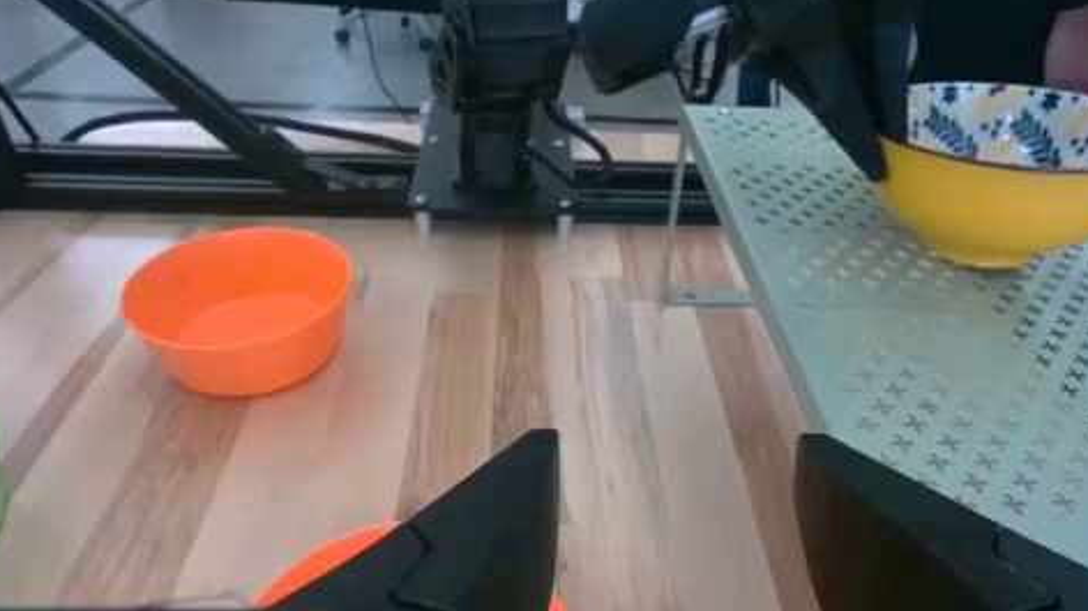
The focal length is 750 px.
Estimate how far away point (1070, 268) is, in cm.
32.1
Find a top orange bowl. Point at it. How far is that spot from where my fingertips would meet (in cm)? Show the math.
Where the fingertips would meet: pixel (690, 461), depth ≈ 10.9 cm
Top orange bowl: pixel (238, 296), depth ≈ 45.9 cm
Ahead = object depth − fingertip depth = 45.9 − 10.9 = 35.0 cm
Right of the fingertips ≈ -24.4 cm
Down from the fingertips ≈ -4.2 cm
Straight-line distance = √(ahead² + right² + down²) = √(35.0² + (-24.4)² + (-4.2)²) = 42.9 cm
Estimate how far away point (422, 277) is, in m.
0.512
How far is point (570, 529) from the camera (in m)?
0.357
